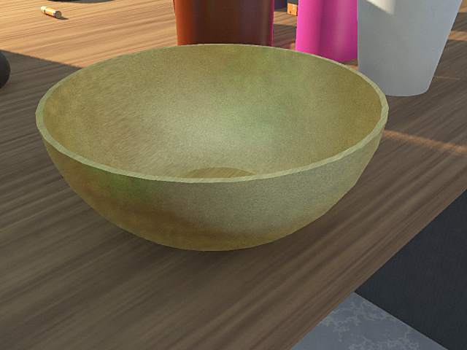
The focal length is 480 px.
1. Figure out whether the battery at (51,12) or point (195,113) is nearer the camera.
point (195,113)
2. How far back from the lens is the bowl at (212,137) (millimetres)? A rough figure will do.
322 millimetres
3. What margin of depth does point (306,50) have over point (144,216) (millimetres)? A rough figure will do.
316 millimetres
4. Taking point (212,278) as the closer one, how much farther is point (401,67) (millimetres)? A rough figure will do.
175 millimetres
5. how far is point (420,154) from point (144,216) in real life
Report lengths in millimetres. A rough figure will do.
219 millimetres
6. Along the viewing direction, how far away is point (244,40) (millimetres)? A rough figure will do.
408 millimetres
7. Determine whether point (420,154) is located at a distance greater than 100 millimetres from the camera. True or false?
true
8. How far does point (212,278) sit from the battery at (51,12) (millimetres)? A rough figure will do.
574 millimetres
